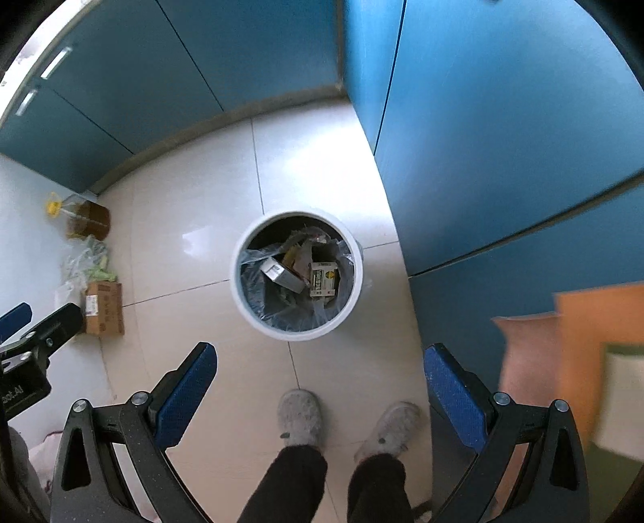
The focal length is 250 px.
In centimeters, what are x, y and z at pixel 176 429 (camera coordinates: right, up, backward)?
(-5.4, -6.1, -6.3)

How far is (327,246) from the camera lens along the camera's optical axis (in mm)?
587

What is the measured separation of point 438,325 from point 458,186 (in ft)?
0.905

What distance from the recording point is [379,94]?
42.9cm

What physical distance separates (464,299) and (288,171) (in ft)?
2.106

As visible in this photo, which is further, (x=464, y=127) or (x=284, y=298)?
(x=284, y=298)

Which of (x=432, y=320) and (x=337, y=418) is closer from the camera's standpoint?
(x=432, y=320)

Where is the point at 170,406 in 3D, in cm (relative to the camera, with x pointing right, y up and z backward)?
(-5.3, -5.0, -6.4)

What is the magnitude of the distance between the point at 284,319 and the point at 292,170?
498 millimetres

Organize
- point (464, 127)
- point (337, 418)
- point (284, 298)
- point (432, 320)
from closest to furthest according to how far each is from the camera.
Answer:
1. point (464, 127)
2. point (432, 320)
3. point (284, 298)
4. point (337, 418)

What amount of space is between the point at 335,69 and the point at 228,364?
3.260ft

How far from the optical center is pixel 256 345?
2.216 ft

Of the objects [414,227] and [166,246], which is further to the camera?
[166,246]

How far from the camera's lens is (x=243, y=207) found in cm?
74.9

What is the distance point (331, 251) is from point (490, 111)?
0.477 meters

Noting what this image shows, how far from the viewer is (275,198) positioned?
2.445ft

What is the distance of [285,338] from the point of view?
421 millimetres

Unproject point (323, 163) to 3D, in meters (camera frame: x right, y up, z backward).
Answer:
(0.005, 0.313, -0.754)

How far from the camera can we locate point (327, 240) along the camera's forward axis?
1.671 ft

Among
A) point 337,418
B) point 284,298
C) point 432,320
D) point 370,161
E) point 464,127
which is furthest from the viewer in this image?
point 370,161

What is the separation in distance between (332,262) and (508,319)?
0.472m

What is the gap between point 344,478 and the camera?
0.584 metres

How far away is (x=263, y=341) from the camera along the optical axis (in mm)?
677
